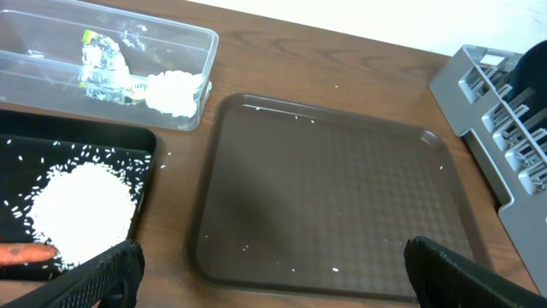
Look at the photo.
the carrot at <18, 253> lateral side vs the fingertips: left
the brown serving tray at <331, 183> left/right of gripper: right
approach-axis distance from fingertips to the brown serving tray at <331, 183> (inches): 11.1
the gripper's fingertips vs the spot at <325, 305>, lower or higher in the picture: higher
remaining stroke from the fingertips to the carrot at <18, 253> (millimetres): 130
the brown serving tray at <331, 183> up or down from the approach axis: down
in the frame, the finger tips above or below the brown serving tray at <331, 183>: below
